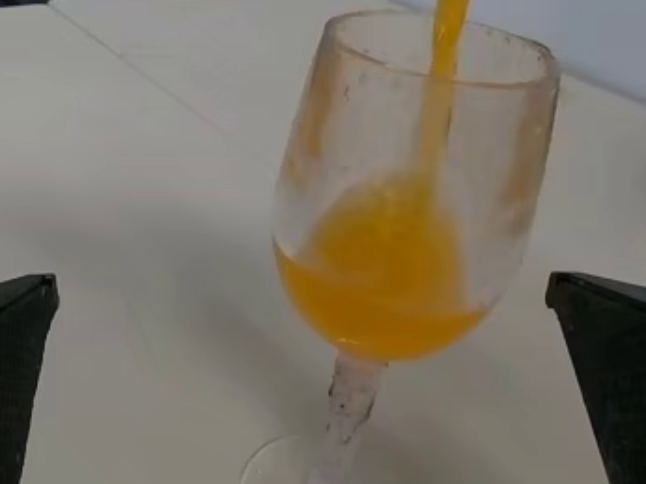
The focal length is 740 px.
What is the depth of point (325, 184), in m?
0.18
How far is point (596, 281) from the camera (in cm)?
9.6
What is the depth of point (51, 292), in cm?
10.2
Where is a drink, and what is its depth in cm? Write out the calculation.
Location: (374, 281)
Opposite edges: (295, 302), (460, 249)
Size in pixels = √((460 - 295)² + (302 - 249)²) = 173 px
Real size ≈ 4.6 cm
Distance = focal length · real size / size in pixels = 740 · 4.6 / 173 = 19.7 cm
